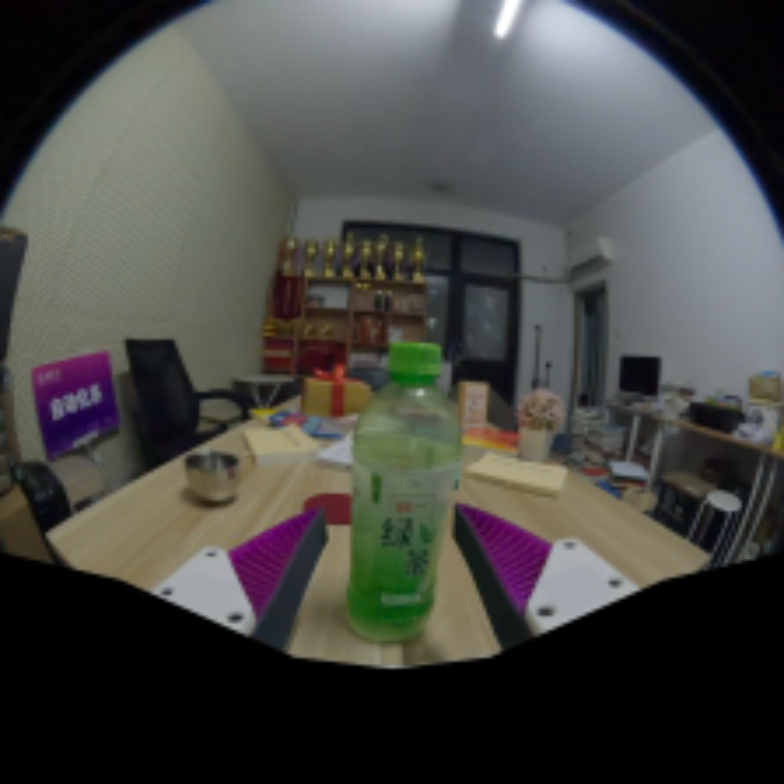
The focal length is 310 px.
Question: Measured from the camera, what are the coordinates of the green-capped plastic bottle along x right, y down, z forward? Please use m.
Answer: 0.006, 0.045, 0.130

